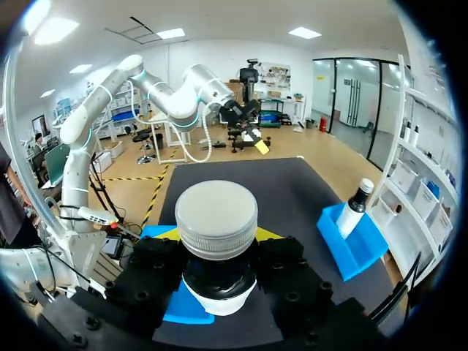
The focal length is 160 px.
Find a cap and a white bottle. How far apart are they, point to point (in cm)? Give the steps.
Cap: at (216, 211), depth ~ 7.6 cm
White bottle: at (352, 215), depth ~ 29.1 cm
Offset across the image ~ 34.9 cm
Depth offset = 29.1 - 7.6 = 21.5 cm
Total distance = sqrt(offset across the image**2 + depth offset**2) = sqrt(34.9**2 + 21.5**2) = 41.0 cm
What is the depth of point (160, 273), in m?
0.06
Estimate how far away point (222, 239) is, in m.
0.07
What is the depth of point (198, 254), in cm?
7.5
